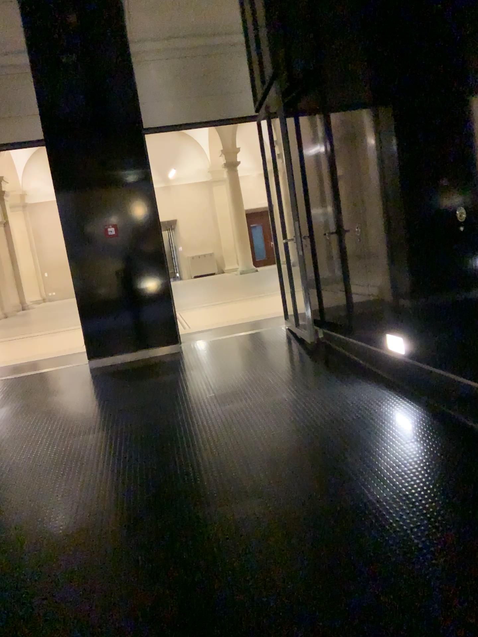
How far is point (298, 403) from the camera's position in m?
3.81

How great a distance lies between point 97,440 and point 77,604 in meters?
1.63

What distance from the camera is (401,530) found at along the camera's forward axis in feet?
7.45

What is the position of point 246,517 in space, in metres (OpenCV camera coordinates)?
(0.04, 1.00, 2.56)

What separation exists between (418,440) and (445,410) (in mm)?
474

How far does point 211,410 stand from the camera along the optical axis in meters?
3.91

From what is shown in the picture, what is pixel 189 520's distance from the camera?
259 cm

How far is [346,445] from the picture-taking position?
312 centimetres

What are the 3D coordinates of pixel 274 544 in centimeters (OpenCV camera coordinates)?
(16, 101, 230)

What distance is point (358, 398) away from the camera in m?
3.79

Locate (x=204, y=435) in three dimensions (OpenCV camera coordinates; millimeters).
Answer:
(-225, 829, 3541)

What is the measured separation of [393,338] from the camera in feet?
13.0

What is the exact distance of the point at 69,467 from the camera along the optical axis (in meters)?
3.31

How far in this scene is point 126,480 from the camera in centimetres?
311

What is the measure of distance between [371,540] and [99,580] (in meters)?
1.16

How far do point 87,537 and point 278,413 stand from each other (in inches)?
61.2
